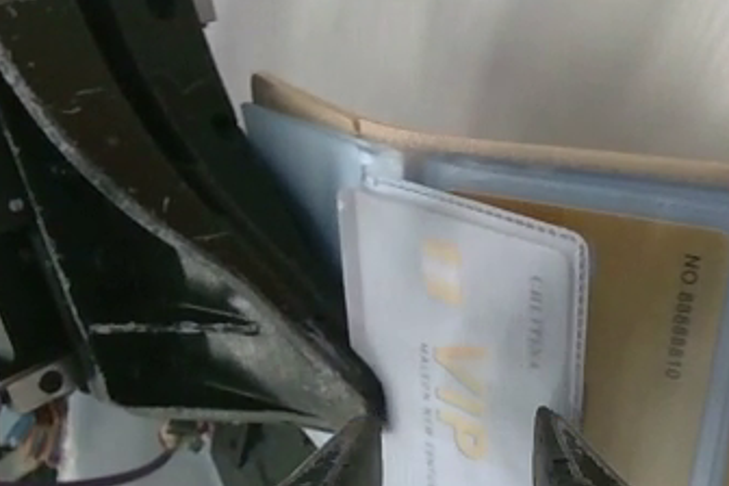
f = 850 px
The axial distance from the jaws to the gold-tan card at x=662, y=335 is 0.02m.
The thin silver-white rectangular VIP card at x=476, y=348 sits 0.02m from the gripper's fingertips.
With the gripper as reference, the gold-tan card at x=662, y=335 sits to the right.
